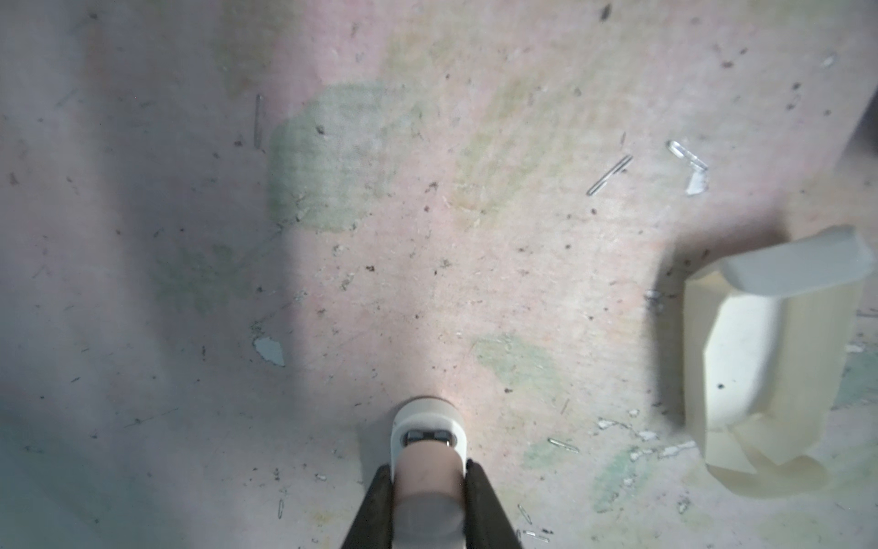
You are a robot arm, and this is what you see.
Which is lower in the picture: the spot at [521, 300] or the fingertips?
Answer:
the fingertips
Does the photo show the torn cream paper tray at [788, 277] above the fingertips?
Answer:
yes
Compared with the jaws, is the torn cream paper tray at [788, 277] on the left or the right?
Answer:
right
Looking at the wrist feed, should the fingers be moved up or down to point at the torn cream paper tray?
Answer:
up
